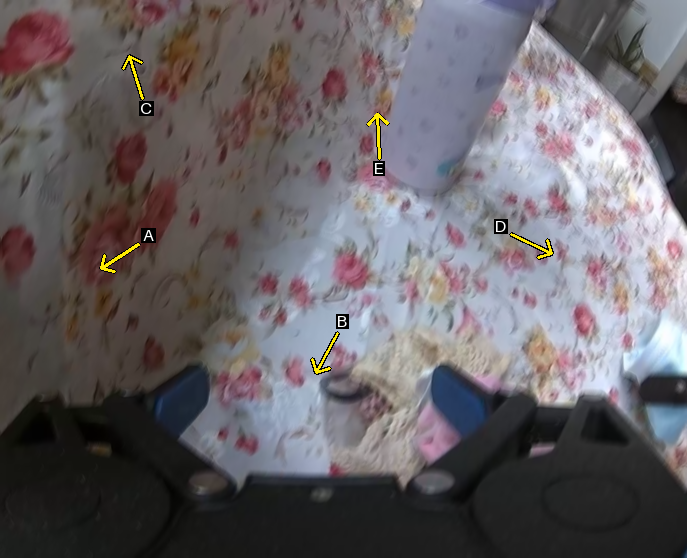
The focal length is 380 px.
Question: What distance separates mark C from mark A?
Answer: ~0.074 m

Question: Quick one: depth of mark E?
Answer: 0.275 m from the camera.

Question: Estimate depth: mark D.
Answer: Depth: 0.258 m.

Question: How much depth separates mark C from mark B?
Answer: 0.093 m more distance.

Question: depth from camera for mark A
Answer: About 0.115 m.

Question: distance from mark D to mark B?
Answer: Just about 0.194 m.

